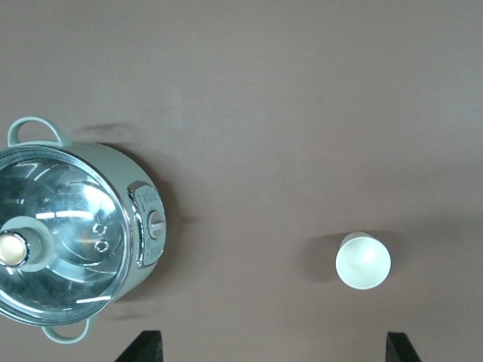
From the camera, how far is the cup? 55.2 cm.
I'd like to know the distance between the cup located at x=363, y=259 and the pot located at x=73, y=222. 42.9 cm.
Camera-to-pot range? 55.6 cm.
